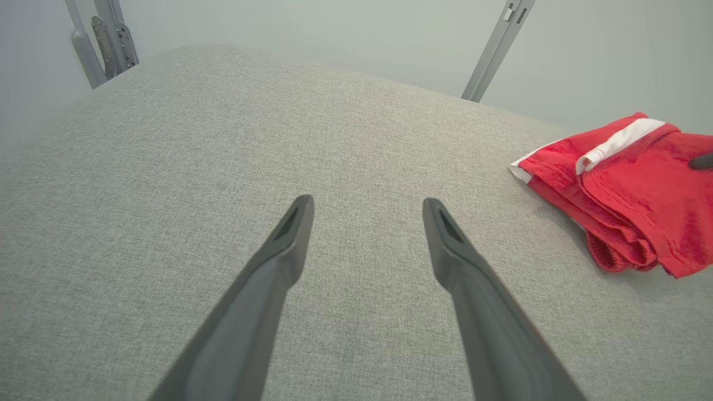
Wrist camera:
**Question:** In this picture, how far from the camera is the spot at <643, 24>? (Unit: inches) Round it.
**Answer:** 23 inches.

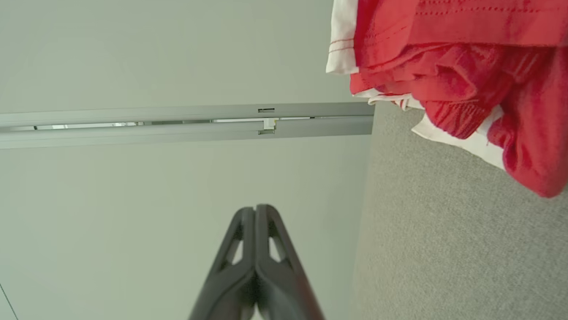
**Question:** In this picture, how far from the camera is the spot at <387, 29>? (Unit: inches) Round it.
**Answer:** 7 inches.

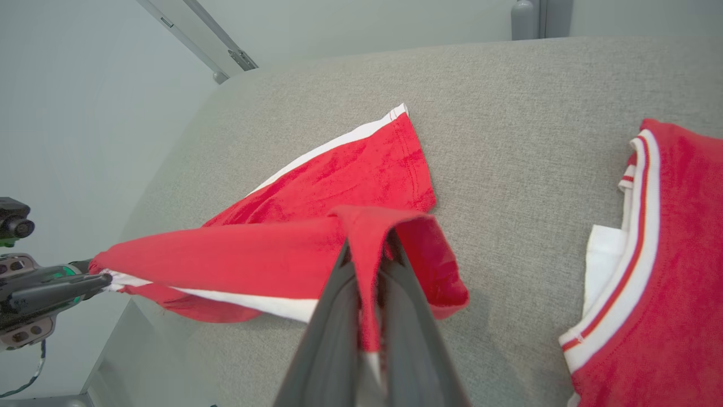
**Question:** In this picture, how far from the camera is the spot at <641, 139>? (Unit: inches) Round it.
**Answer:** 6 inches.

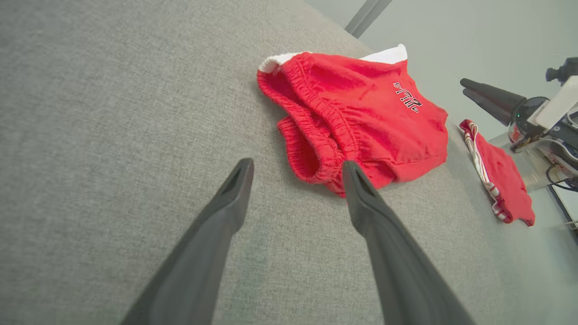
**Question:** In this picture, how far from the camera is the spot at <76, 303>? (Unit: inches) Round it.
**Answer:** 4 inches.

